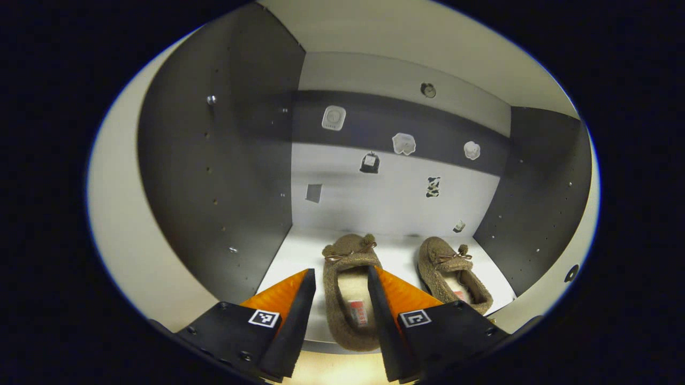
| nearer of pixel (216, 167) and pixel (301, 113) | pixel (216, 167) |
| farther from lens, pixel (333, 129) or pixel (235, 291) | pixel (333, 129) |
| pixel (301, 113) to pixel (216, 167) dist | 0.217 meters |
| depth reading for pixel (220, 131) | 0.110 meters |
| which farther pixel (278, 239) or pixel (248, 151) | pixel (278, 239) |
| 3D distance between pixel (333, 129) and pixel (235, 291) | 0.321 meters |
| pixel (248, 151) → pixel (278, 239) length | 0.198 meters |
